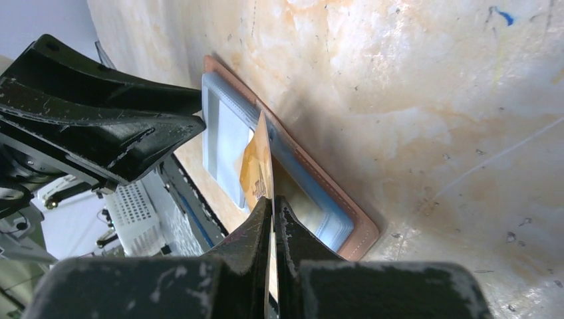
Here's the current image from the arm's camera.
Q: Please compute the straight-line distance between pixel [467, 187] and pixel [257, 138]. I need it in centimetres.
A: About 9.4 centimetres.
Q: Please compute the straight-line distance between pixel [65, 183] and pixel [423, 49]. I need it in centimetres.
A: About 163.4 centimetres.
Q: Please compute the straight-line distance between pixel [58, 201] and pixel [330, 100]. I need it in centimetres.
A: About 163.6 centimetres.
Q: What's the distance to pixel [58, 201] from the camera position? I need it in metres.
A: That's 1.338 metres.
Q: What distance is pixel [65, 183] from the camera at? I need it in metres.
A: About 1.327 metres from the camera.
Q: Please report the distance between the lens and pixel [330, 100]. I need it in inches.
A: About 4.9 inches.
